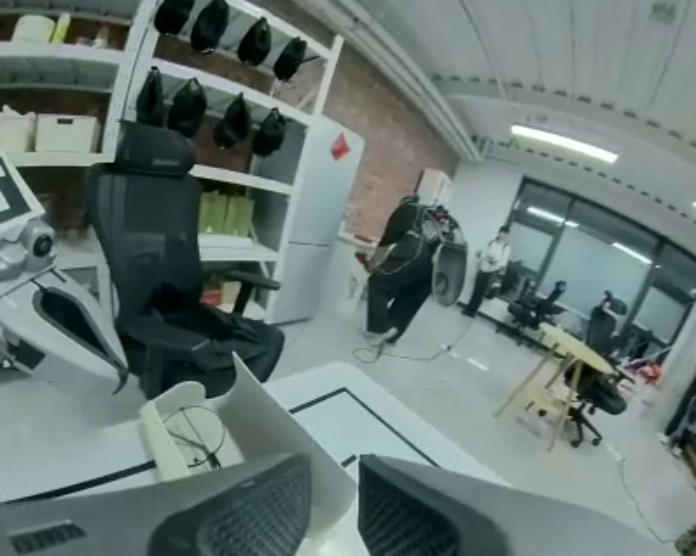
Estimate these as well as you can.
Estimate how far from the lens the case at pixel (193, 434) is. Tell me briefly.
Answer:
The case at pixel (193, 434) is at a depth of 0.16 m.
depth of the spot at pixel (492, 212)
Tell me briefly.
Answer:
The camera sees the spot at pixel (492, 212) at a depth of 4.31 m.
